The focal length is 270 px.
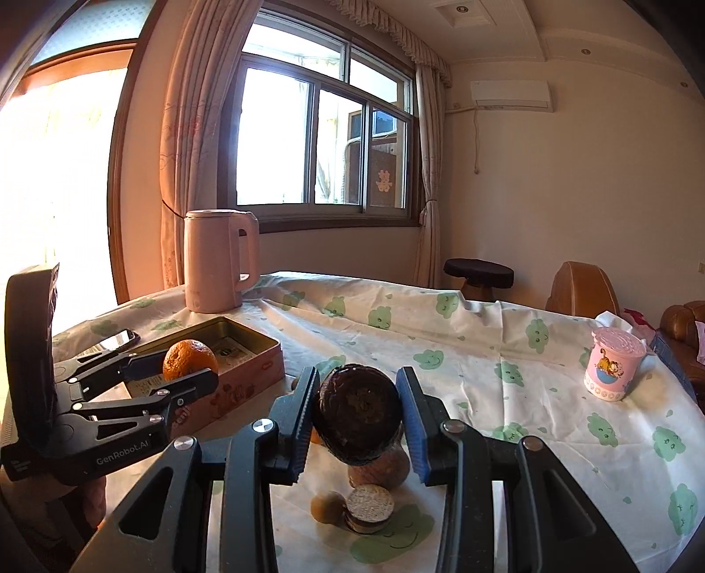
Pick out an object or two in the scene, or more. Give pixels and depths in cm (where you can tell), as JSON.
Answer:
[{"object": "dark brown round fruit", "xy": [359, 414], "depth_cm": 9.2}, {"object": "tin", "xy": [260, 342], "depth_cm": 35.7}, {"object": "small brown fruit", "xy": [328, 507], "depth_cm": 14.7}, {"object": "brown-purple fruit", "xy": [379, 470], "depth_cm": 16.7}, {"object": "pink cup", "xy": [615, 370]}]

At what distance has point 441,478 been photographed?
2.36 inches

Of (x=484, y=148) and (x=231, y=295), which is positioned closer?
(x=231, y=295)

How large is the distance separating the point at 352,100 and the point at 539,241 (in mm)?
1931

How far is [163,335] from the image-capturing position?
40.9 centimetres

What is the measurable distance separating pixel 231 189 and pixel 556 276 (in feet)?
6.820

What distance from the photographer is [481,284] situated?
1945mm

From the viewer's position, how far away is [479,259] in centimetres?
232.0

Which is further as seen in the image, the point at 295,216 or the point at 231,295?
the point at 295,216

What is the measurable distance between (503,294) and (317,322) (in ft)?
7.610

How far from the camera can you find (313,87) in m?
1.311

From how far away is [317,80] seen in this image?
129.8 cm

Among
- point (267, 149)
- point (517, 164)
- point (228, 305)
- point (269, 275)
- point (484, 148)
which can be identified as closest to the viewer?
point (228, 305)

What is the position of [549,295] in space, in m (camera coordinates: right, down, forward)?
(1.562, -0.067, 1.773)

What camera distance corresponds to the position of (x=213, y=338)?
1.283ft

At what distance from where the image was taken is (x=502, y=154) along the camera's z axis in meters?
1.943

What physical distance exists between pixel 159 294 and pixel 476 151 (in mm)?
2683

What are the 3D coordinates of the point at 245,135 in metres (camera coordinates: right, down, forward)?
(-0.593, -0.907, 1.167)
